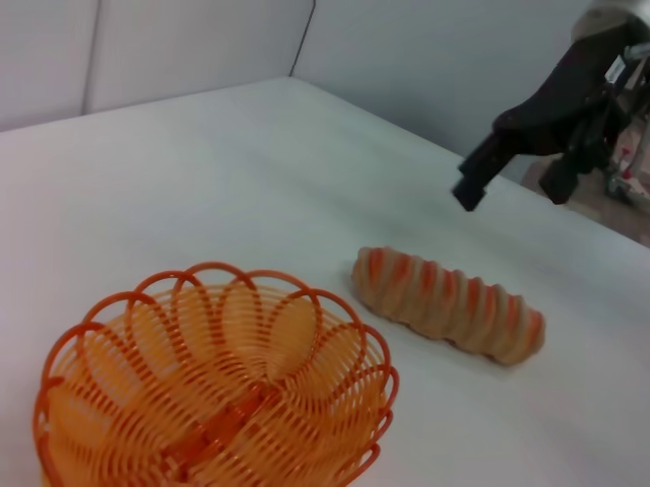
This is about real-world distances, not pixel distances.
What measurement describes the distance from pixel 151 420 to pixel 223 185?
0.269m

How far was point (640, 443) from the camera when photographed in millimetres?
400

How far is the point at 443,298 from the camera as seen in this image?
0.402 metres

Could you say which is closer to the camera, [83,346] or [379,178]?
[83,346]

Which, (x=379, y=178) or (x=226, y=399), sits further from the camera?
(x=379, y=178)

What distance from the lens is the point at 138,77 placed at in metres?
0.569

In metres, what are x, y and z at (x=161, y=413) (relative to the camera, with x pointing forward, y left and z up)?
(0.273, 0.068, -0.074)

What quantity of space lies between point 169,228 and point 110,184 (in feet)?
0.204

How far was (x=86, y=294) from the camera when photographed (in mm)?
340

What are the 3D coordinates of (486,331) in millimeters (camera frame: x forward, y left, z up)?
(401, -109, -55)

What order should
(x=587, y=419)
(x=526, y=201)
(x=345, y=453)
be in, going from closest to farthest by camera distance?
1. (x=345, y=453)
2. (x=587, y=419)
3. (x=526, y=201)

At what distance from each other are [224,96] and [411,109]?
274 millimetres

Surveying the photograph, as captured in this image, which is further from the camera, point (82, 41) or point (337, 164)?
point (337, 164)

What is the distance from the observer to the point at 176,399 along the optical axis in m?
0.282

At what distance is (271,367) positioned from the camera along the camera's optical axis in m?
0.313

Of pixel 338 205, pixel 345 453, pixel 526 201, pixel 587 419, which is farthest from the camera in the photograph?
pixel 526 201

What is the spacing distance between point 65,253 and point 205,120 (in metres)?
0.279

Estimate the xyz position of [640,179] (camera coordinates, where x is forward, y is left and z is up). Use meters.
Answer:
(3.489, -1.797, 0.376)

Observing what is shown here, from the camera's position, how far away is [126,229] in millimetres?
405

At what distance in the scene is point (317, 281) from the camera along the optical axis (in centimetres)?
43.0

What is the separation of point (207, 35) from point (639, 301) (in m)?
0.498

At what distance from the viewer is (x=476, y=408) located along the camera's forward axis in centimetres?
37.2

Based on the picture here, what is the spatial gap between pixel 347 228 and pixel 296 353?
0.210 meters
